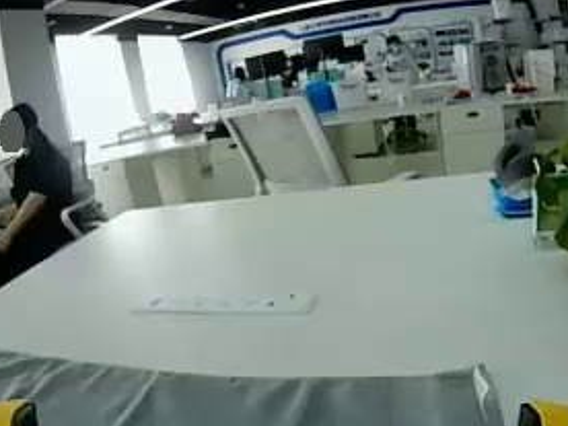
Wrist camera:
Question: What's the depth of the spot at pixel (x=472, y=285) in this frame?
Answer: The camera is 0.54 m from the spot at pixel (x=472, y=285).

Question: How much distance separates the camera from the spot at pixel (x=223, y=175)?
Answer: Somewhere near 3.15 m.

Question: Find the depth of the spot at pixel (x=81, y=132).
Answer: Looks like 5.24 m.

Question: Of the spot at pixel (x=433, y=258) and the spot at pixel (x=457, y=23), which has the smaller depth?
Answer: The closer one is the spot at pixel (x=433, y=258).

Question: What's the camera depth reading for the spot at pixel (x=206, y=182)?
Answer: I'd say 4.15 m.

Question: Tell me how far it is between the spot at pixel (x=258, y=231) and the spot at pixel (x=457, y=23).
Answer: Around 6.46 m, point to point.

Question: Using depth, how far is the spot at pixel (x=472, y=285) from the spot at pixel (x=433, y=258)?
Answer: My estimate is 0.10 m.

